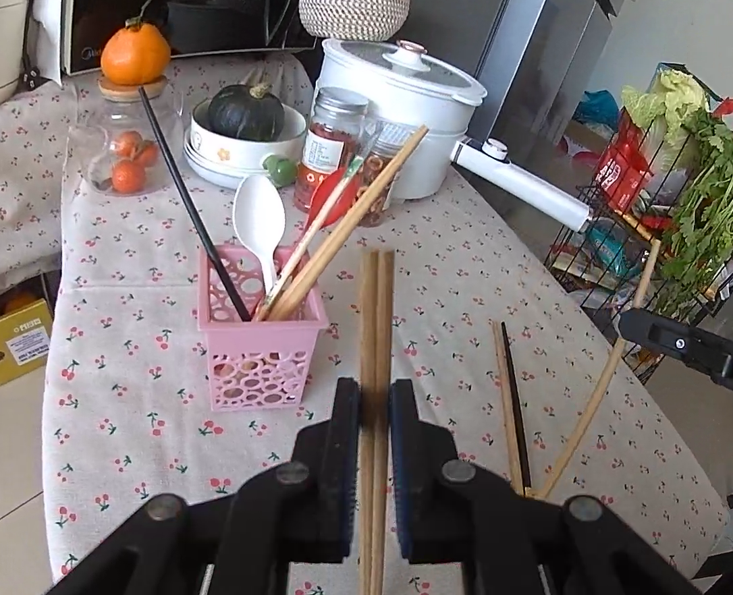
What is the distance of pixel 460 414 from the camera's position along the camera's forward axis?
342mm

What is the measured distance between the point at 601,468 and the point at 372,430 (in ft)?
1.051

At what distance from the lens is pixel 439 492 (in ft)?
0.248

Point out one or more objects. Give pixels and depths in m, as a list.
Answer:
- table (594, 349): 0.449 m
- pink holder (261, 328): 0.230 m

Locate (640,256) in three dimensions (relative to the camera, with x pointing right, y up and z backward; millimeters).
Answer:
(430, 62, -548)

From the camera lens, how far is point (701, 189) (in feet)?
1.156

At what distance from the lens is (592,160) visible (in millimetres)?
2298

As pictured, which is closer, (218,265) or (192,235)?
(218,265)

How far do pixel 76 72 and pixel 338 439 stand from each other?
552 millimetres

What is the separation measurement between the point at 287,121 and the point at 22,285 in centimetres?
49.1

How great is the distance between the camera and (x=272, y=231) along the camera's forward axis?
0.272 m

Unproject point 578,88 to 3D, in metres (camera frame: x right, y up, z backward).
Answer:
(0.680, 0.672, -1.088)

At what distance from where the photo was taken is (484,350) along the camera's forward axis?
0.409 meters

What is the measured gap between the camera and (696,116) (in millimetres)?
372

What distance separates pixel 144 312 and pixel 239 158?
21.2cm

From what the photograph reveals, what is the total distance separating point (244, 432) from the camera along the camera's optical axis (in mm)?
281

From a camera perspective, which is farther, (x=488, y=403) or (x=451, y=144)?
(x=451, y=144)

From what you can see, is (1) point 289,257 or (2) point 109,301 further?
(2) point 109,301
